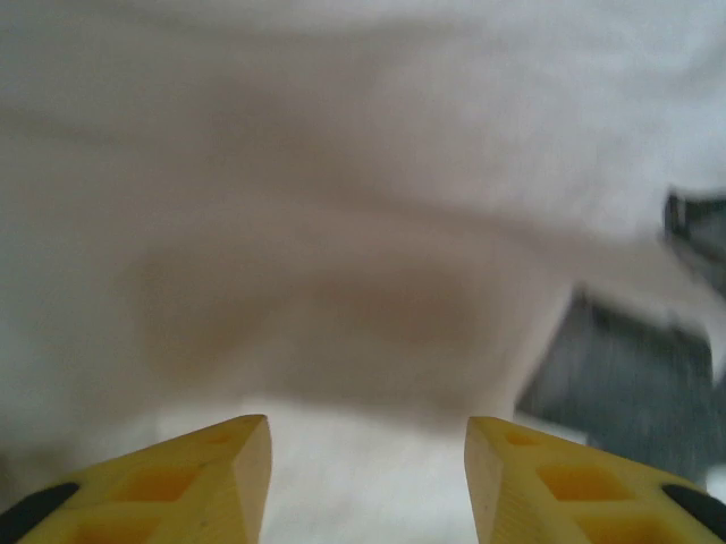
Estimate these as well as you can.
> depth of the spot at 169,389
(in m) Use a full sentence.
Seen from the camera, the spot at 169,389 lies at a depth of 0.117 meters.
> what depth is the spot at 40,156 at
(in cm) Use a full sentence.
Seen from the camera, the spot at 40,156 lies at a depth of 11.0 centimeters.
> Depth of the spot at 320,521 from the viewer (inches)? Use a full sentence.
Looking through the camera, the spot at 320,521 is about 4.9 inches away.
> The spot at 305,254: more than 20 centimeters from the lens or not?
No
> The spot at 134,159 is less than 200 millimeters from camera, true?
Yes
